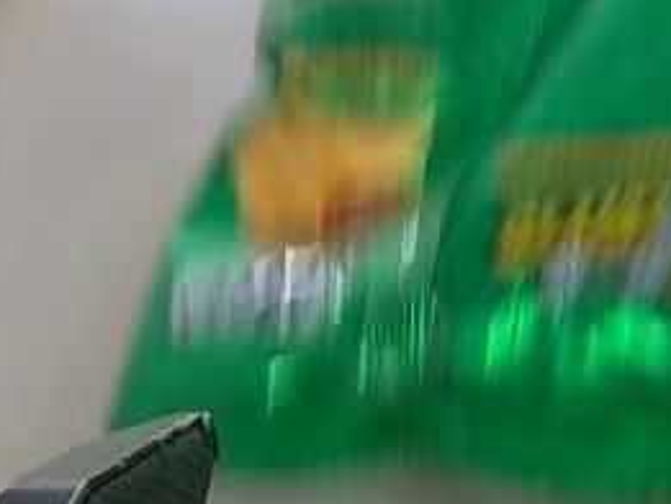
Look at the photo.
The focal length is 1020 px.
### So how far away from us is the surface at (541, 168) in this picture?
It's about 0.159m away.

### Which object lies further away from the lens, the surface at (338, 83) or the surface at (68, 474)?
I think the surface at (338, 83).

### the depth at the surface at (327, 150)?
0.202m or so.

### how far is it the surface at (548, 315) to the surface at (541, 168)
I get 0.027m.

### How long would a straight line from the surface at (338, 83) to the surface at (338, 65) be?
The distance is about 0.005m.

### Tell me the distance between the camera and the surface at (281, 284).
Roughly 0.187m from the viewpoint.

